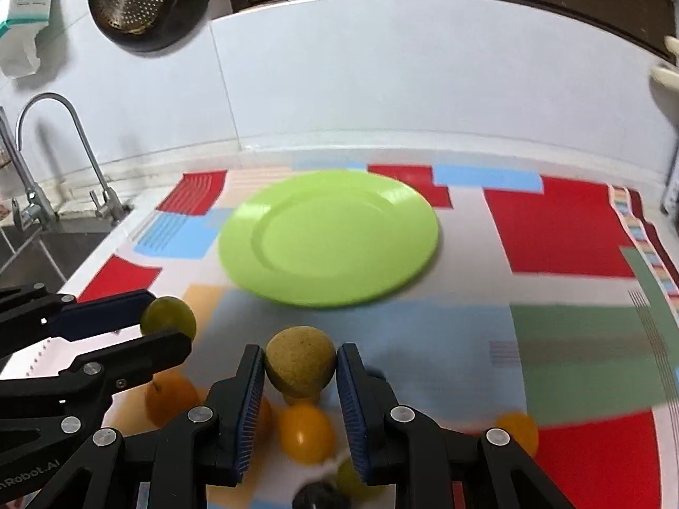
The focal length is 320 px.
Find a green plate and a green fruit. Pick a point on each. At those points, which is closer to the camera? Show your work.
Green plate: at (328, 237), depth ~ 32.2 cm
Green fruit: at (168, 311), depth ~ 14.4 cm
Depths: 14.4 < 32.2
Closer: green fruit
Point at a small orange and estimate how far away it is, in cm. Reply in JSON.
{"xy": [518, 425], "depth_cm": 13.4}
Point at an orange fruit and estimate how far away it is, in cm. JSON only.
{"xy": [305, 429], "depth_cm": 16.0}
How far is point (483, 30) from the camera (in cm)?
25.6
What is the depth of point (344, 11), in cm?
29.1
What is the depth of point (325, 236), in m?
0.33
